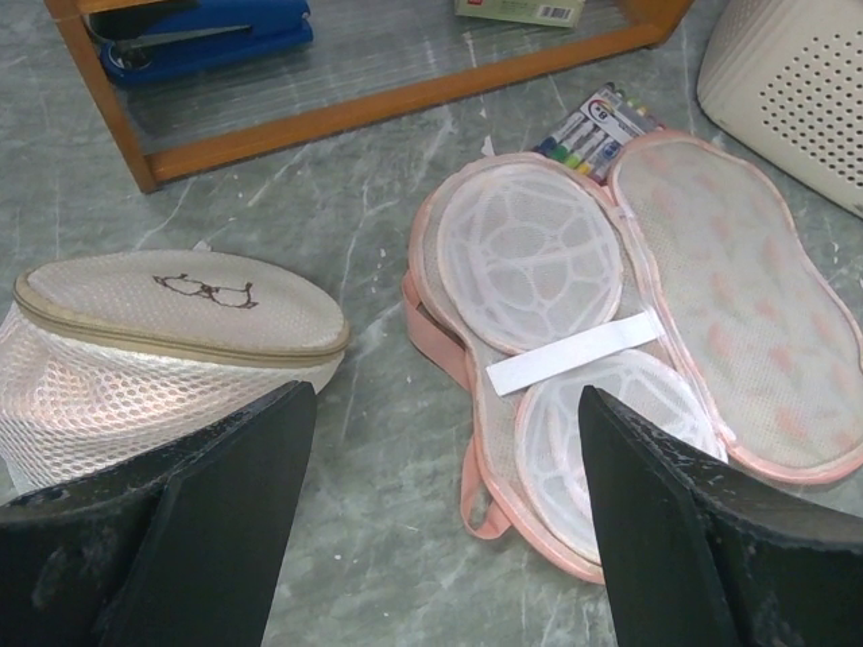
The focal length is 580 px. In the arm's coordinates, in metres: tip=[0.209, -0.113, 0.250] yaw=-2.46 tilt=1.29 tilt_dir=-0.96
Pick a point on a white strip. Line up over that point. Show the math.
White strip: pixel (525, 370)
Spot straight below the gripper: (369, 499)
Gap right in the picture ≈ 0.098 m
Gap up in the picture ≈ 0.088 m
Picture right, in the arm's axes = (cos(yaw), sin(yaw)) = (cos(-2.46), sin(-2.46)) = (-0.777, -0.630)
Picture up, in the arm's axes = (-sin(yaw), cos(yaw)) = (0.630, -0.777)
Move = gap right × picture right + gap up × picture up = 0.098 × (-0.777, -0.630) + 0.088 × (0.630, -0.777) = (-0.021, -0.130) m
Goal = tip + move = (0.209, -0.113) + (-0.021, -0.130) = (0.188, -0.243) m
Length of the move = √((-0.021)² + (-0.130)²) = 0.132 m
Lined up to begin with (within 0.02 m)? 0.132 ≥ 0.02, so no
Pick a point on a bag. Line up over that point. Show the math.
Bag: pixel (149, 337)
Spot straight below the gripper: (369, 499)
Gap right in the picture ≈ -0.107 m
Gap up in the picture ≈ 0.049 m
Picture right, in the arm's axes = (cos(yaw), sin(yaw)) = (cos(-2.46), sin(-2.46)) = (-0.777, -0.630)
Picture up, in the arm's axes = (-sin(yaw), cos(yaw)) = (0.630, -0.777)
Move = gap right × picture right + gap up × picture up = -0.107 × (-0.777, -0.630) + 0.049 × (0.630, -0.777) = (0.114, 0.029) m
Goal = tip + move = (0.209, -0.113) + (0.114, 0.029) = (0.323, -0.084) m
Length of the move = √(0.114² + 0.029²) = 0.118 m
Lined up to begin with (within 0.02 m)? 0.118 ≥ 0.02, so no
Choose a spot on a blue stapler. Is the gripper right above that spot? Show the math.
Blue stapler: pixel (167, 39)
Spot straight below the gripper: (369, 499)
Gap right in the picture ≈ -0.170 m
Gap up in the picture ≈ 0.305 m
Picture right, in the arm's axes = (cos(yaw), sin(yaw)) = (cos(-2.46), sin(-2.46)) = (-0.777, -0.630)
Picture up, in the arm's axes = (-sin(yaw), cos(yaw)) = (0.630, -0.777)
Move = gap right × picture right + gap up × picture up = -0.170 × (-0.777, -0.630) + 0.305 × (0.630, -0.777) = (0.324, -0.130) m
Goal = tip + move = (0.209, -0.113) + (0.324, -0.130) = (0.533, -0.243) m
Length of the move = √(0.324² + (-0.130)²) = 0.349 m
Lined up (within 0.02 m)? 0.349 ≥ 0.02, so no
